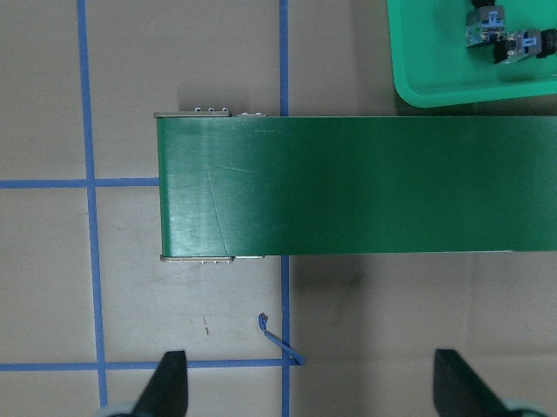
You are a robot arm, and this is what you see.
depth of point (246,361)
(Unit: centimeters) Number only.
52.7

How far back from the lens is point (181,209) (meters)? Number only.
0.432

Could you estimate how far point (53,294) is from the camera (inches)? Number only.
20.1

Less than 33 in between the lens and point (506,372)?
yep

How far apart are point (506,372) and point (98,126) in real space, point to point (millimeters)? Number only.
619

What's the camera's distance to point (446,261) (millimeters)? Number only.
522

